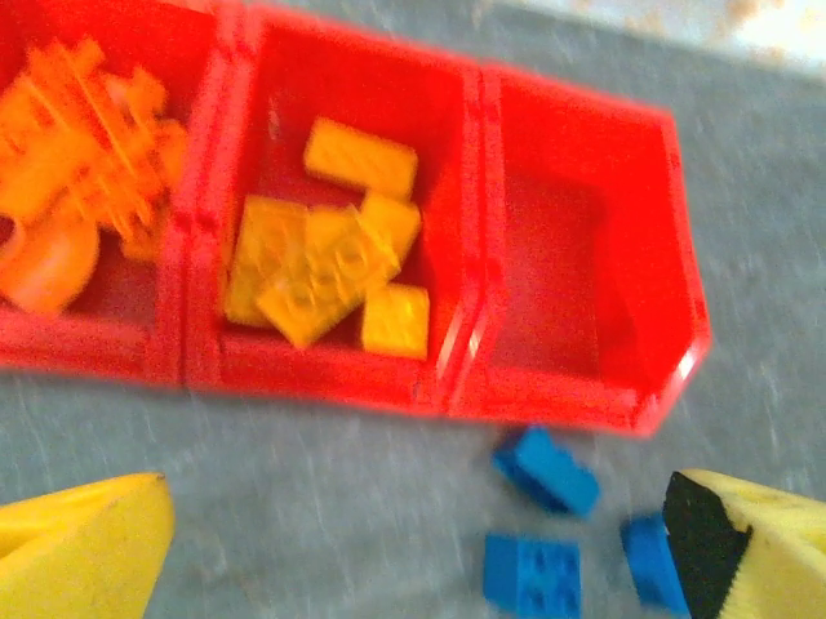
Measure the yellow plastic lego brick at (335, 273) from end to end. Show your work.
True size ≈ 6.4 cm
Edges: (274, 324), (378, 238)
Size in pixels = √((378 − 274)² + (324 − 238)²) = 135 px
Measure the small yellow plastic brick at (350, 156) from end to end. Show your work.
True size ≈ 6.6 cm
Edges: (308, 142), (415, 178)
Size in pixels = √((415 − 308)² + (178 − 142)²) = 113 px
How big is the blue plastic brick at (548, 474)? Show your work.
True size ≈ 5.0 cm
Edges: (513, 442), (589, 512)
Size in pixels = √((589 − 513)² + (512 − 442)²) = 103 px
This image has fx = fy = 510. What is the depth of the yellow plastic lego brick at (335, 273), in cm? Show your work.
Depth = focal length × true size / size in pixels = 510 × 6.4 / 135 = 24.2 cm
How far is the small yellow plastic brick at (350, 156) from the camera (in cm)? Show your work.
Depth = focal length × true size / size in pixels = 510 × 6.6 / 113 = 29.8 cm
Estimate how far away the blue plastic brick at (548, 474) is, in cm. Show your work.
Depth = focal length × true size / size in pixels = 510 × 5.0 / 103 = 24.8 cm
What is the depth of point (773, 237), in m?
0.397
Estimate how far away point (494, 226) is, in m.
0.234
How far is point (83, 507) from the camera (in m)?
0.077
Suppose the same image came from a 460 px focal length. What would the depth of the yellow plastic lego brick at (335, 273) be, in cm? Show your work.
Depth = focal length × true size / size in pixels = 460 × 6.4 / 135 = 21.8 cm
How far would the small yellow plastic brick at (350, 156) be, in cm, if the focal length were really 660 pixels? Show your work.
Depth = focal length × true size / size in pixels = 660 × 6.6 / 113 = 38.5 cm
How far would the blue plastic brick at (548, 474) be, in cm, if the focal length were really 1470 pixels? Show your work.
Depth = focal length × true size / size in pixels = 1470 × 5.0 / 103 = 71.4 cm
